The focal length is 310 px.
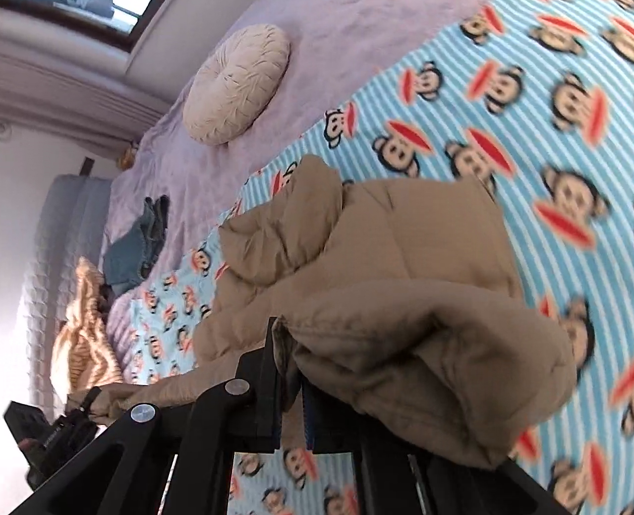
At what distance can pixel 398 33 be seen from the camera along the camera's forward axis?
40.1 cm

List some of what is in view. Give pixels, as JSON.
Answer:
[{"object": "blanket", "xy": [570, 86]}, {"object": "jacket", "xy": [397, 289]}]

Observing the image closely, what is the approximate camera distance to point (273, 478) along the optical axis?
0.389 meters

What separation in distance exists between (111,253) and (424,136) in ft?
3.963

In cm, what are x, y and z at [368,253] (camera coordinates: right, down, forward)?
(5.7, -0.4, 32.9)

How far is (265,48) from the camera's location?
1.852ft

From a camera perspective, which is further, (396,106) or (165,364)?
(165,364)

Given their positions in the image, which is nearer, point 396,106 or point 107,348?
point 396,106

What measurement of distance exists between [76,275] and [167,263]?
788mm

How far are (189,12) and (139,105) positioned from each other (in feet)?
2.193

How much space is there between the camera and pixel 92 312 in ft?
3.073

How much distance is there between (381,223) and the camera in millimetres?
331

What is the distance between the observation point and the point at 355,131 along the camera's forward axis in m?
0.427

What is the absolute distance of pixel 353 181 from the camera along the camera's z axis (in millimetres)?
416

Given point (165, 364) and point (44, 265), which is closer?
point (165, 364)

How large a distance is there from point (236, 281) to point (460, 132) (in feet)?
1.346

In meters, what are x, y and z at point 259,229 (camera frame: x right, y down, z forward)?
(-0.088, -0.044, 0.459)

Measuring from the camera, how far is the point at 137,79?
1413mm
